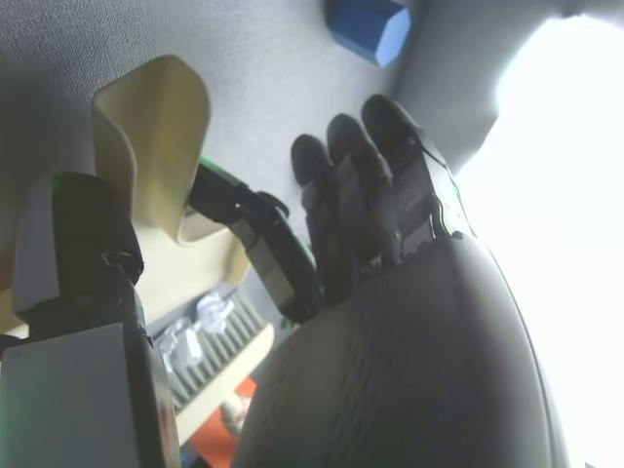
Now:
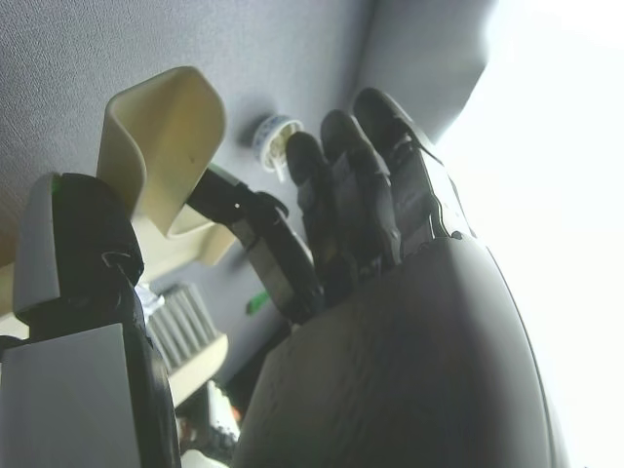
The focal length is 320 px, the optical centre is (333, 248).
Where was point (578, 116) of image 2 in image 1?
[577, 153]
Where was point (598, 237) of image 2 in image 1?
[602, 254]
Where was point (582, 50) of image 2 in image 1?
[577, 102]
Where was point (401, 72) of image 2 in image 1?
[425, 120]
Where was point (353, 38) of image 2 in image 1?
[386, 94]
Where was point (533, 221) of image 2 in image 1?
[544, 241]
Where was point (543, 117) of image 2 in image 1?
[547, 154]
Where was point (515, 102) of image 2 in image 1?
[523, 142]
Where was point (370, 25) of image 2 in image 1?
[399, 83]
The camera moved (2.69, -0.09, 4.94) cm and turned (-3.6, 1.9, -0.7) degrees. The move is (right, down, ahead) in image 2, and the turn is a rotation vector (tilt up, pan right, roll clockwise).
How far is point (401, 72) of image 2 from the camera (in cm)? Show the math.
Same point in image 1: (425, 120)
Lens distortion: small
Without the rotation = (425, 120) rotated by (3.6, -1.9, 0.7) degrees = (418, 98)
Disparity in y = 98 - 72 = 26 px
Pixels from centre = 98 - 248 = -150 px
Depth = (focal length * move down - pixels from centre * move ahead) / disparity = (320 * (-0.09) - (-150) * 4.94) / 26 = (-28.8 - (-741)) / 26 = 712.2 / 26 = 27.4 cm
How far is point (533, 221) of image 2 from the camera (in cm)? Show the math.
Same point in image 1: (544, 241)
Lens distortion: small
Without the rotation = (544, 241) rotated by (3.6, -1.9, 0.7) degrees = (530, 224)
Disparity in x = 530 - 533 = -3 px, too small to triangulate
Estimated depth ~ 32.9 cm
